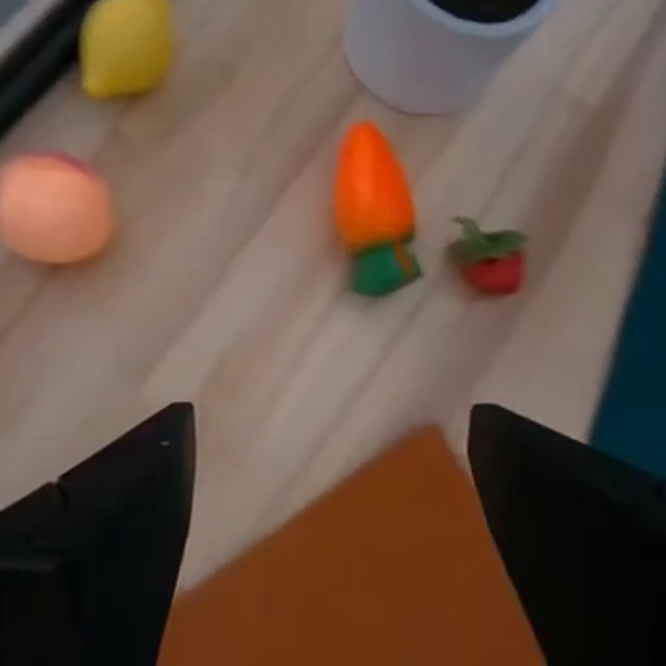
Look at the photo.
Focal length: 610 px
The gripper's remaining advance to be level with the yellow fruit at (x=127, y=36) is 0.23 meters.
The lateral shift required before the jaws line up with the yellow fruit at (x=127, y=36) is 0.08 meters left.
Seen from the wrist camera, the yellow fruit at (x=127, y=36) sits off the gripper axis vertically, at 0.09 meters up.
